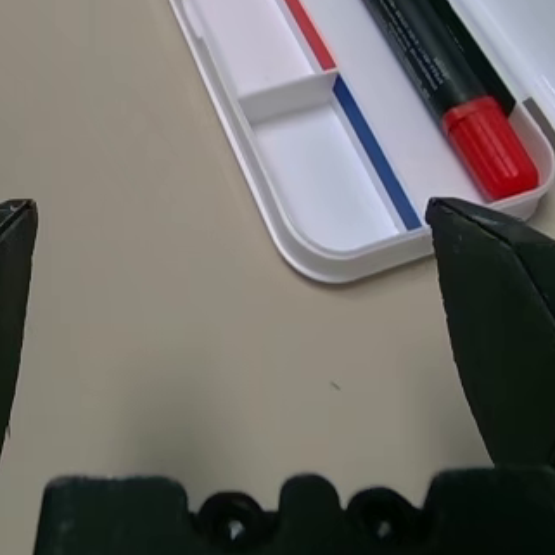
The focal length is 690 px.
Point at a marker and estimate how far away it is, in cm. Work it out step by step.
Pixel: (472, 120)
Opposite edges: (406, 71), (453, 42)
Apparent size = √((453 - 406)² + (71 - 42)²) = 55 px
True size ≈ 1.7 cm
Distance from the camera = focal length × true size / apparent size = 690 × 1.7 / 55 = 21.3 cm
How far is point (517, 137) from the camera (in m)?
0.20
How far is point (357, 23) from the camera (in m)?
0.24
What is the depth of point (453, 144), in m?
0.21
